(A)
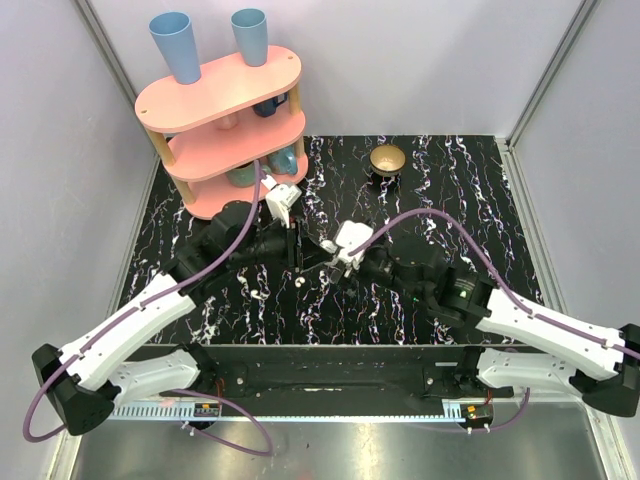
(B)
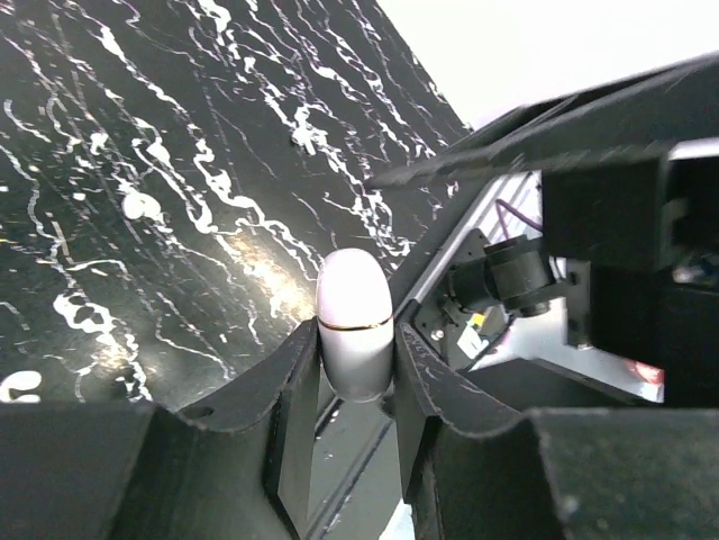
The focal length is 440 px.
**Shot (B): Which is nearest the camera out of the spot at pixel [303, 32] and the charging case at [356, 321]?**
charging case at [356, 321]

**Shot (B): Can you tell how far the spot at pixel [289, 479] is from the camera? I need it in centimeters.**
7.7

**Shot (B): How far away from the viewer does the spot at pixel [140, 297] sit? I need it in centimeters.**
36.4

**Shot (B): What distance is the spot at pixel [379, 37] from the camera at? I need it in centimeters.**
61.7

